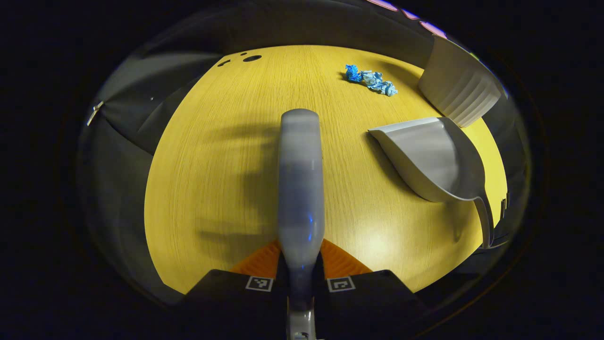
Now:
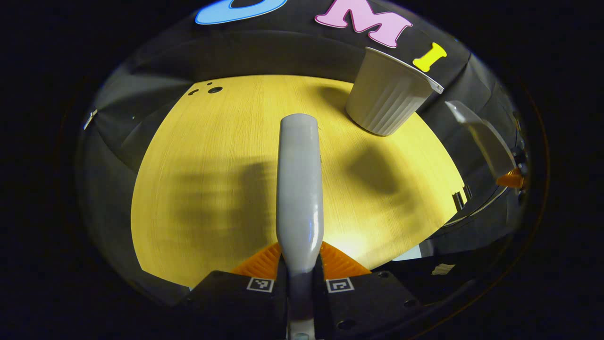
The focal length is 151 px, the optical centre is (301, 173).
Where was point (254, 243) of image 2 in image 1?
hidden
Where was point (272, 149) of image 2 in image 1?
hidden
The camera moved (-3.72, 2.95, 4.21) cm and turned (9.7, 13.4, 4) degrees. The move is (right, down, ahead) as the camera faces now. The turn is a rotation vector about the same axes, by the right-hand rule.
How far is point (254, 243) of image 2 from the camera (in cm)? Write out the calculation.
Same point in image 1: hidden, so can't triangulate
Depth by eye ≈ 19.1 cm
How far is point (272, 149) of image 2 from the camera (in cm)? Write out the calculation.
Same point in image 1: hidden, so can't triangulate
Depth by eye ≈ 28.6 cm
